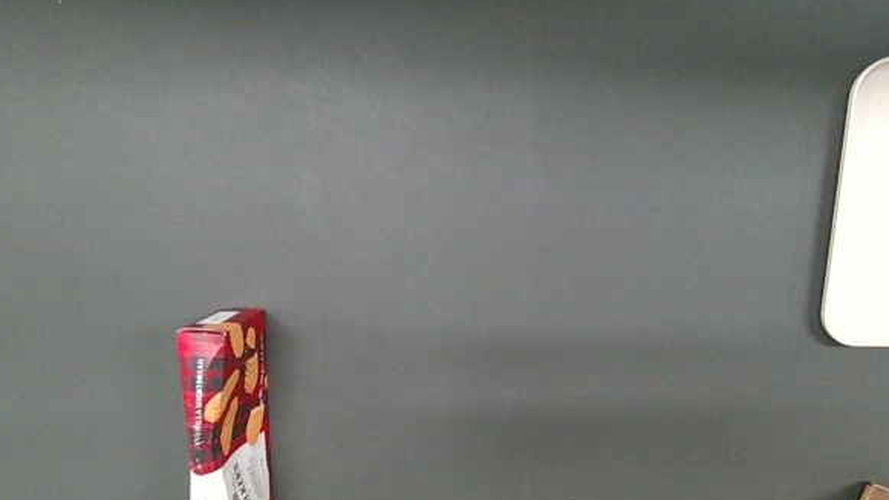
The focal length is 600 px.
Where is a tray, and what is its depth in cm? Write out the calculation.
Pixel: (875, 207)
Edges: (868, 68), (868, 347)
Span in the image = 347 - 68 = 279 px
Real span: about 25.0 cm
Distance from the camera = focal length * real span / span in the image = 600 * 25.0 / 279 = 53.8 cm
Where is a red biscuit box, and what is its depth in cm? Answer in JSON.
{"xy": [227, 428], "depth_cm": 47.1}
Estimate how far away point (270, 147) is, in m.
0.518
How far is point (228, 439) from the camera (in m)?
0.474
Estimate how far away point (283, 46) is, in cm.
50.5
